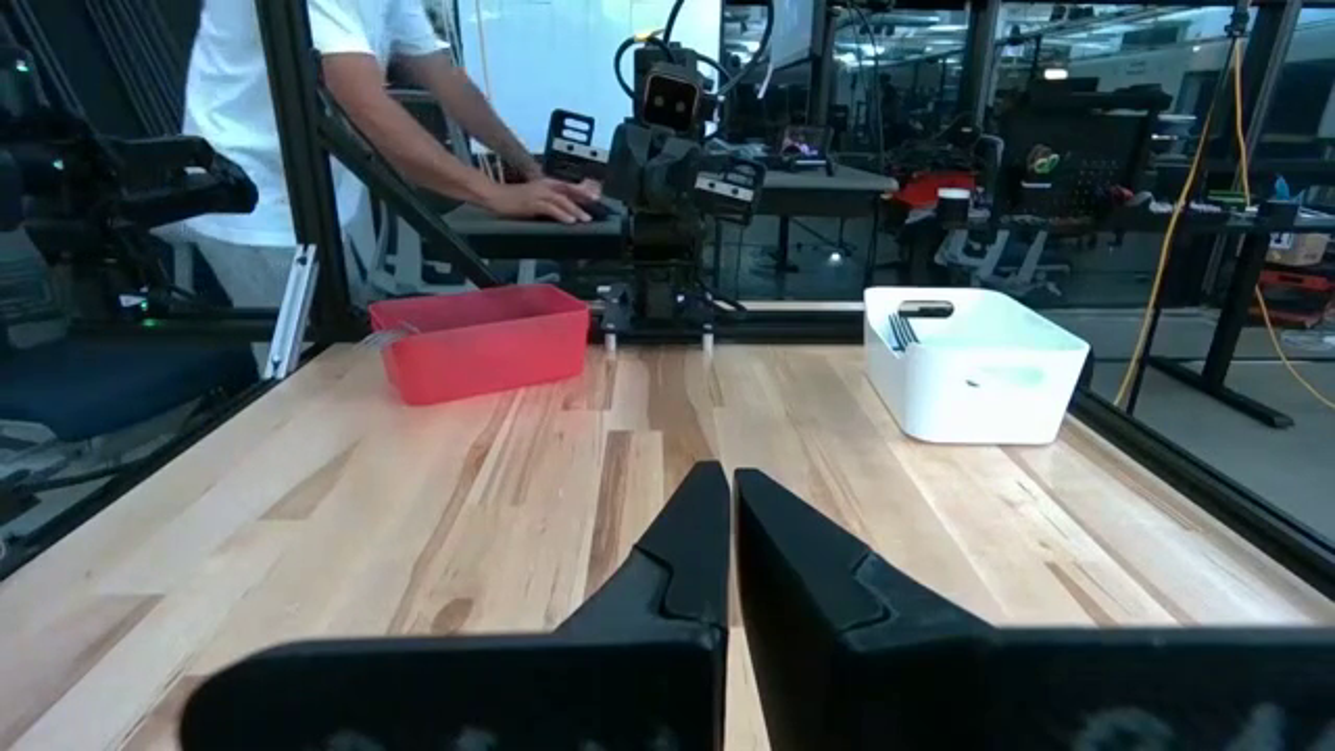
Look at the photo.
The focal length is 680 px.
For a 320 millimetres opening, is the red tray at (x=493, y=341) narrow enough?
yes
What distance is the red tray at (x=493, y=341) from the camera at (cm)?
60
